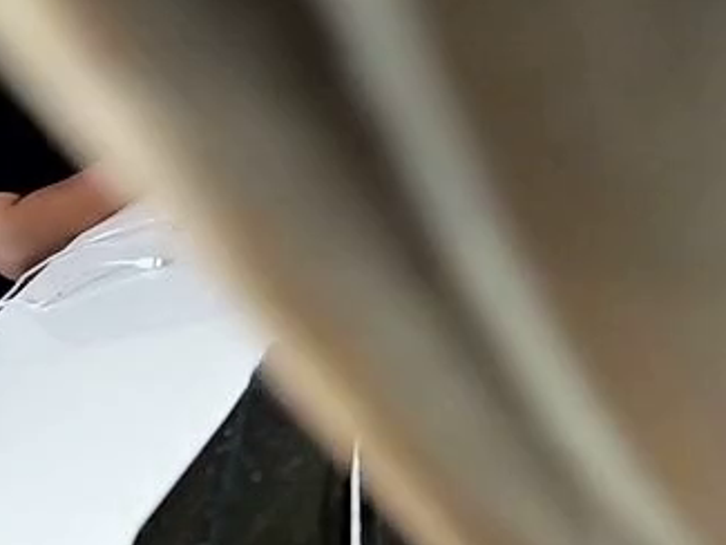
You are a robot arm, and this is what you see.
If I'm looking through this camera, how far away is the point at x=300, y=434? I need it in centimetres. Answer in JSON.

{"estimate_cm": 6.5}

So how far is the point at x=65, y=307 from the point at x=235, y=523? I need it in centimetres. Answer in JSON.

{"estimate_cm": 62.0}

How much farther from the viewer is the point at x=65, y=307 than the point at x=246, y=467? I need it in centimetres. Answer in JSON.

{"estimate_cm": 55.7}

